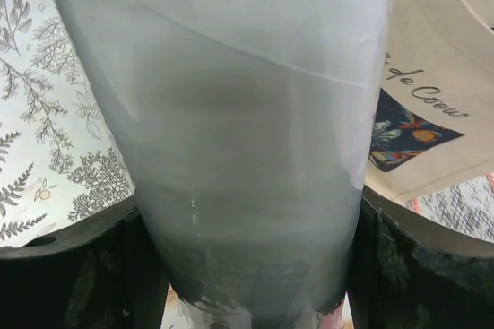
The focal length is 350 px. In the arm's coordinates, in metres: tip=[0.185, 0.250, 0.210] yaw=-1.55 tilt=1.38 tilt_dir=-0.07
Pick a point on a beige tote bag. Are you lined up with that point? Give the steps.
Beige tote bag: at (459, 114)
Where the gripper would land, going straight down: (155, 251)
Gap right in the image ≈ 0.201 m
Gap up in the image ≈ 0.099 m
Image right, in the arm's axes = (cos(yaw), sin(yaw)) = (cos(-1.55), sin(-1.55)) = (0.021, -1.000)
Image up, in the arm's axes = (-sin(yaw), cos(yaw)) = (1.000, 0.021)
Move = gap right × image right + gap up × image up = 0.201 × (0.021, -1.000) + 0.099 × (1.000, 0.021) = (0.103, -0.199) m
Target = tip + move = (0.185, 0.250) + (0.103, -0.199) = (0.288, 0.051) m
Length of the move = √(0.103² + (-0.199)²) = 0.224 m
Lined up (within 0.02 m)? 0.224 ≥ 0.02, so no
